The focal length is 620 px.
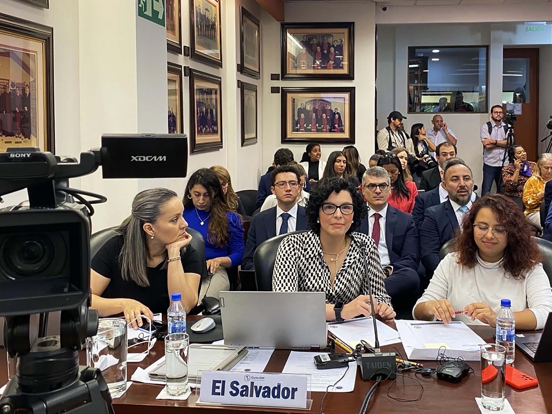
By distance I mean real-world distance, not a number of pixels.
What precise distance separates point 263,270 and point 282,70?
5865 mm

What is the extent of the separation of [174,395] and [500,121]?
970cm

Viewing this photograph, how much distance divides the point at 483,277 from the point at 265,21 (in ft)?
20.9

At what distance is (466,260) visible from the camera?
2.68 meters

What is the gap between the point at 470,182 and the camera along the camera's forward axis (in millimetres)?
4175

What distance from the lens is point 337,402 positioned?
1.67 m

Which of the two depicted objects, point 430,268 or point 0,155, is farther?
point 430,268

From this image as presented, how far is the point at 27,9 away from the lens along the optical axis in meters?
3.01

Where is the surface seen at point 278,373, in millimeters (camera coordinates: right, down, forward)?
(7, 454, 1687)

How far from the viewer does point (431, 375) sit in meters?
1.86

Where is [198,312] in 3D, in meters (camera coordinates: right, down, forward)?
(-0.37, 0.50, 2.93)

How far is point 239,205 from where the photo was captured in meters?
4.97

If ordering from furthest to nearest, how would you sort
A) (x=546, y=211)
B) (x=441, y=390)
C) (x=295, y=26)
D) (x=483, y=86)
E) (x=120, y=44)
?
(x=483, y=86)
(x=295, y=26)
(x=546, y=211)
(x=120, y=44)
(x=441, y=390)

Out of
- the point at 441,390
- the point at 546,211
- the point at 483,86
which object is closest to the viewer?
the point at 441,390

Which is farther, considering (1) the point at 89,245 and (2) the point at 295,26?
(2) the point at 295,26

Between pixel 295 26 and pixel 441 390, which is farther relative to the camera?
pixel 295 26

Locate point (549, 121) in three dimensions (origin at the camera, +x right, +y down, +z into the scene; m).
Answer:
(4.38, -1.36, 10.01)

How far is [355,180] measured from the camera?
228 inches

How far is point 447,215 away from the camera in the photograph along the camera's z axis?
4.01 m

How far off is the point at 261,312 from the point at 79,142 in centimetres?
203

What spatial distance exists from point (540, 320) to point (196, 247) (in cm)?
156

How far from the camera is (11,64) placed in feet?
9.45

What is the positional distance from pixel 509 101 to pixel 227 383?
37.4 ft
